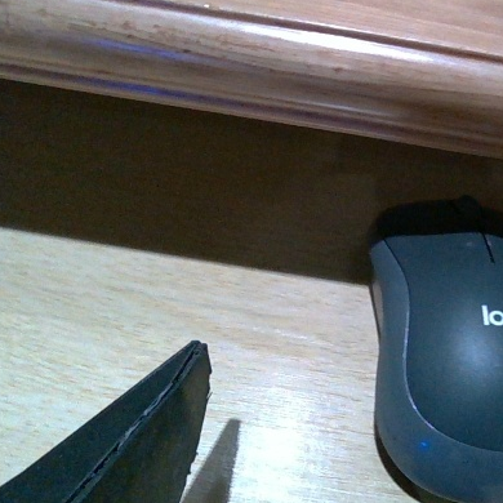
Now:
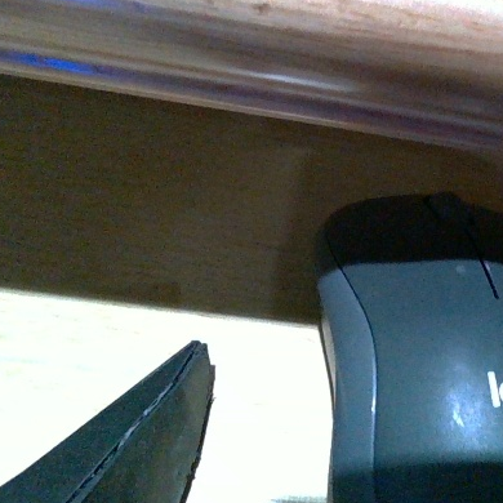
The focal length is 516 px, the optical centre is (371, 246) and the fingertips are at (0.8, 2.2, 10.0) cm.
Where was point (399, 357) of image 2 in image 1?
[424, 293]
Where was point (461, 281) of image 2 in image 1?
[467, 254]
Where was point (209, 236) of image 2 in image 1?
[291, 223]
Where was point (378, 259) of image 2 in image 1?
[411, 233]
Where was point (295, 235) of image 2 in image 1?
[353, 224]
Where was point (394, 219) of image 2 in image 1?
[426, 212]
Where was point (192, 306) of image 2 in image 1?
[279, 270]
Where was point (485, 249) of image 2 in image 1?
[487, 228]
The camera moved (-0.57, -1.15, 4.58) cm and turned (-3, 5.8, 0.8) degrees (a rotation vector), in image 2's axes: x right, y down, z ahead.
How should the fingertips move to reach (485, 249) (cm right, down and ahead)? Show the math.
In image 1: (487, 228)
Lens distortion: small
With the camera's turn undone = (487, 228) rotated by (3, -5.8, -0.8) degrees = (433, 200)
Shift in x = 433 − 485 = -52 px
Pixels from centre = 433 − 371 = 62 px
Depth = (focal length × move right − pixels from centre × move ahead) ÷ shift = (516 × (-0.57) − 62 × 4.58) ÷ (-52) = (-294.12 − 283.96) ÷ (-52) = -578.08 ÷ (-52) = 11.1 cm
Right of the camera = (x − centre x) × depth ÷ focal length = (485 − 371) × 11.1 ÷ 516 = 2.5 cm
Down from the camera = (y − centre y) × depth ÷ focal length = (249 − 246) × 11.1 ÷ 516 = 0.1 cm
Offset = (right, down, depth) − fingertips = (2.5, 0.1, 11.1) − (0.8, 2.2, 10.0) = (1.7, -2.1, 1.1) cm
Between the fingers? no
